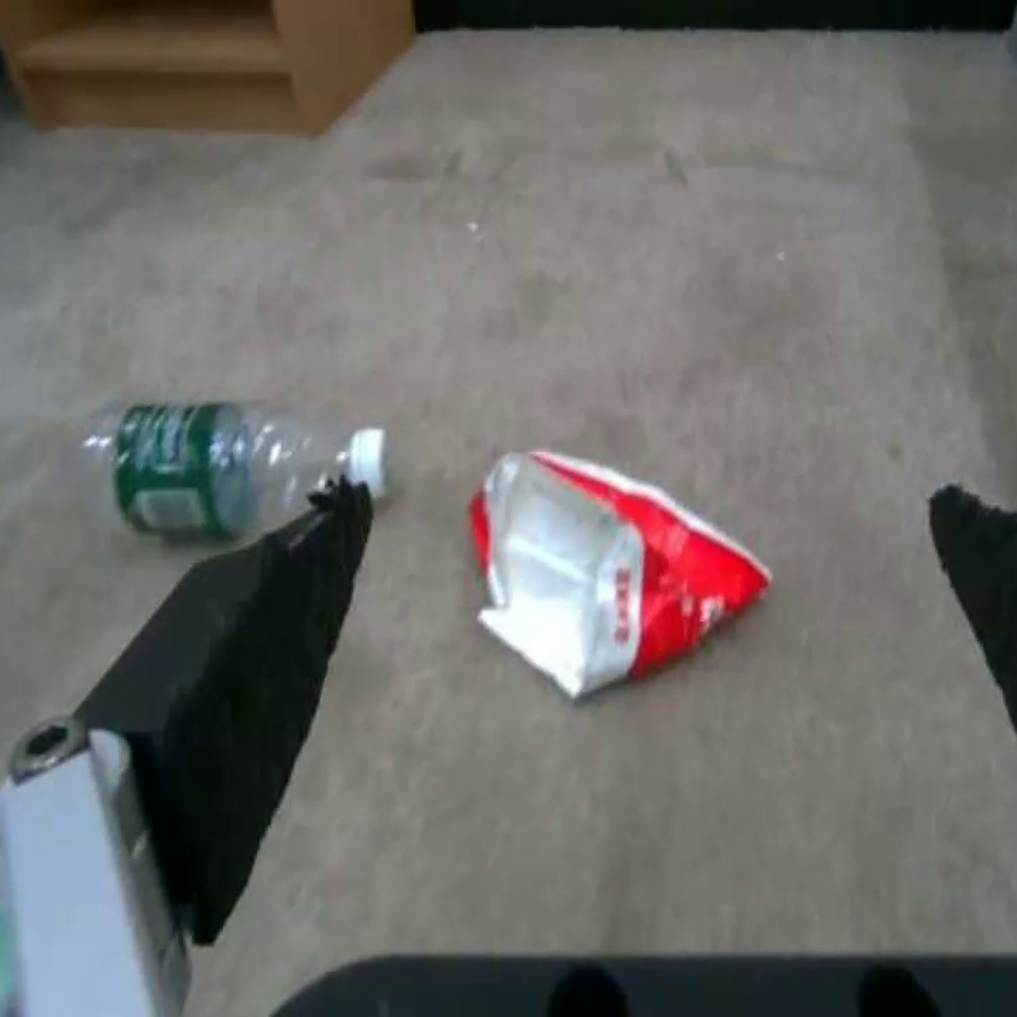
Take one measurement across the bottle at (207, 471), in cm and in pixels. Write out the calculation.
Actual size: about 15.7 cm
Edge pixels: (101, 474), (386, 468)
Apparent size = sqrt((386 - 101)^2 + (474 - 468)^2) = 285 px
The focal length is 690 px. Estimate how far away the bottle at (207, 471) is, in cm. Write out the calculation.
Distance from the camera = focal length * actual size / apparent size = 690 * 15.7 / 285 = 38.0 cm
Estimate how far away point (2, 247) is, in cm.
68.6
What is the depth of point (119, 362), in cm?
55.3
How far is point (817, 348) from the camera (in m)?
0.51
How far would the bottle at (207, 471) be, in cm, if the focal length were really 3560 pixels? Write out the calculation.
Distance from the camera = focal length * actual size / apparent size = 3560 * 15.7 / 285 = 196.1 cm
